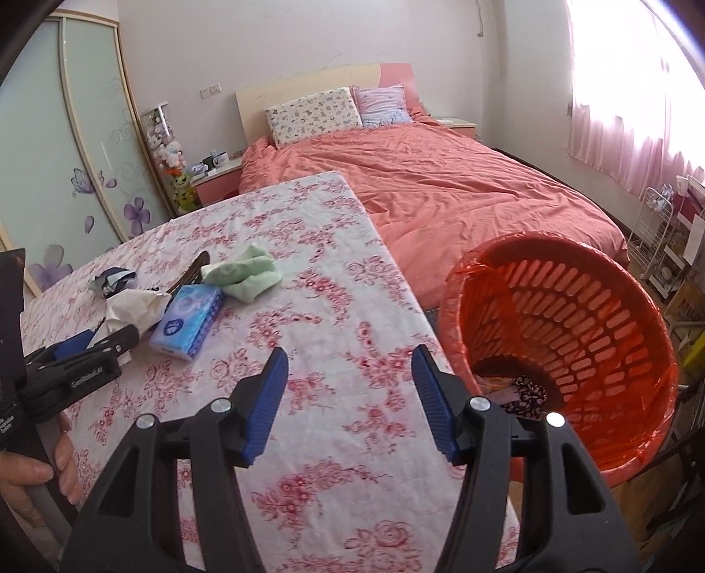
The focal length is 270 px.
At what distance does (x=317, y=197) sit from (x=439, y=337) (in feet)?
0.895

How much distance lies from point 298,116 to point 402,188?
1286 mm

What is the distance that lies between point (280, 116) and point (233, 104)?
47.9 cm

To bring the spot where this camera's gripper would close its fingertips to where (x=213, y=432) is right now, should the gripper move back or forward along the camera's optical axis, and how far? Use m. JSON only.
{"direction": "back", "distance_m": 0.067}

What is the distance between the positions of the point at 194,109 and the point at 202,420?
2462 mm

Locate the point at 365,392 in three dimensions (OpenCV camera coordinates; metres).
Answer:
(0.009, 0.065, 0.161)

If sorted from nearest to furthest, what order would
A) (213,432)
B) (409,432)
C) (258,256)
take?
(213,432) < (409,432) < (258,256)

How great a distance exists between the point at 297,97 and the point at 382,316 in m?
2.189

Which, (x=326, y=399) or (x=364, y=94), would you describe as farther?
(x=364, y=94)

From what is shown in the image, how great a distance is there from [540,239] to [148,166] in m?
2.600

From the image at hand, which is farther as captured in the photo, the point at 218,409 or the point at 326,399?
the point at 326,399

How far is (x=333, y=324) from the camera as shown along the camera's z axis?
0.204 m

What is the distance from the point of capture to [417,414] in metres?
0.146

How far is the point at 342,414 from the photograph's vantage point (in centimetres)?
15.2

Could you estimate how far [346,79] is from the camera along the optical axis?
1719 mm

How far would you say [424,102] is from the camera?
6.788ft

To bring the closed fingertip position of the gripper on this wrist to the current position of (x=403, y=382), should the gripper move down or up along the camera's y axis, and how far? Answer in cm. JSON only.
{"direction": "down", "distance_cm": 2.3}

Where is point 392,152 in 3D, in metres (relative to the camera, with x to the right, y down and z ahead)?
(0.234, -0.752, 1.358)

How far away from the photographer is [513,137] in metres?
2.209

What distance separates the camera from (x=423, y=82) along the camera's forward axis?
6.346 ft

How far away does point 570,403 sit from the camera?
28.2cm

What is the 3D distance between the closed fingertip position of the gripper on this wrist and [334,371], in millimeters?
51

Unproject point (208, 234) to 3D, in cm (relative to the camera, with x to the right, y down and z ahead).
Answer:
(-20.6, -7.8, 35.0)

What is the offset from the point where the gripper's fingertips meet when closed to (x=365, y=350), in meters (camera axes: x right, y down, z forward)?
(0.009, 0.007, 0.055)

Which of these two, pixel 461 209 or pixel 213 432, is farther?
pixel 461 209

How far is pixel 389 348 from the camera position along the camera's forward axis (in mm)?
182

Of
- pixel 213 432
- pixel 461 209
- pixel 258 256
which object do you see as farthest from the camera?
pixel 461 209
